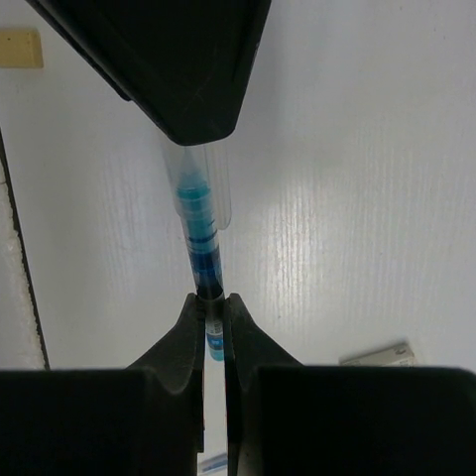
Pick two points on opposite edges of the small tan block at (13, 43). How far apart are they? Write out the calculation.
True size ≈ 2.3 cm
Opposite edges: (13, 29), (13, 66)
Apparent size = 66 - 29 = 37 px
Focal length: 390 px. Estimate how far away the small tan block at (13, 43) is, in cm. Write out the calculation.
Distance = focal length × true size / apparent size = 390 × 2.3 / 37 = 24.2 cm
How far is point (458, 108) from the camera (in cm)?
24.1
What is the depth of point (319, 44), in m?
0.237
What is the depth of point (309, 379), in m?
0.034
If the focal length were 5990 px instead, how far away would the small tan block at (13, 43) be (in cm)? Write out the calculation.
Distance = focal length × true size / apparent size = 5990 × 2.3 / 37 = 372.4 cm
